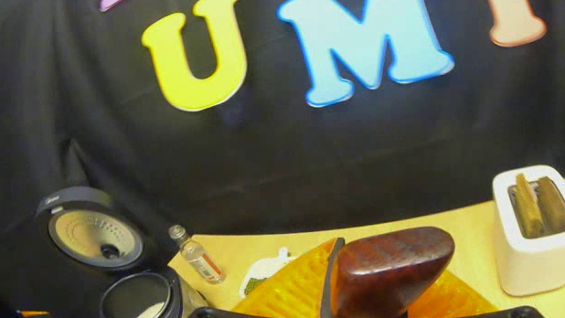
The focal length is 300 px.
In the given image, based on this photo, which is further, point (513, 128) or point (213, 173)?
point (213, 173)

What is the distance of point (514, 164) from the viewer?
59.0 cm

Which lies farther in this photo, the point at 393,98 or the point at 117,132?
the point at 117,132

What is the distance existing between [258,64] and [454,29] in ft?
1.554

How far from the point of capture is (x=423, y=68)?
1.856ft

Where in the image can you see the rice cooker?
(143, 304)

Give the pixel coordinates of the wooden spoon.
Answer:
(394, 263)

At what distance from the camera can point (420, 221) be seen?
62.7cm

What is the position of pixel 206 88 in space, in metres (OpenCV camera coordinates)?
(-0.202, -0.193, 0.713)

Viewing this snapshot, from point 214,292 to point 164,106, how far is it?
57.5cm

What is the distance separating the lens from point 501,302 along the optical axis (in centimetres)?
32.0

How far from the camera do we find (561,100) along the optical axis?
49.6 centimetres

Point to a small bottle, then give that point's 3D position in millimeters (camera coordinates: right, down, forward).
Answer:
(199, 259), at (-213, 273, 653)

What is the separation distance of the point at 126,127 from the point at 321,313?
984 millimetres

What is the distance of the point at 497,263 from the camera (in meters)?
0.379

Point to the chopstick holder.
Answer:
(541, 236)

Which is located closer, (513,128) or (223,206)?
(513,128)

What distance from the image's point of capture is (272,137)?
73.3 centimetres

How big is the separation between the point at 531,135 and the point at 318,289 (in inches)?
30.70

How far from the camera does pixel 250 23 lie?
63.1 centimetres

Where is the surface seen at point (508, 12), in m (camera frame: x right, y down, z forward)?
(0.518, -0.391, 0.455)
